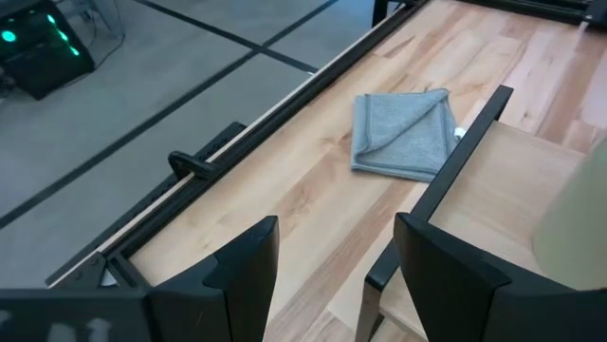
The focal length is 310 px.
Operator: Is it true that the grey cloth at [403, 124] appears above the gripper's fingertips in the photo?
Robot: yes
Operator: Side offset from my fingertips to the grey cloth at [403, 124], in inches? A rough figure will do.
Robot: 5 inches to the right
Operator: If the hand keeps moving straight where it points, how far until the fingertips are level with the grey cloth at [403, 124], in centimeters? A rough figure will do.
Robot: 36 centimeters
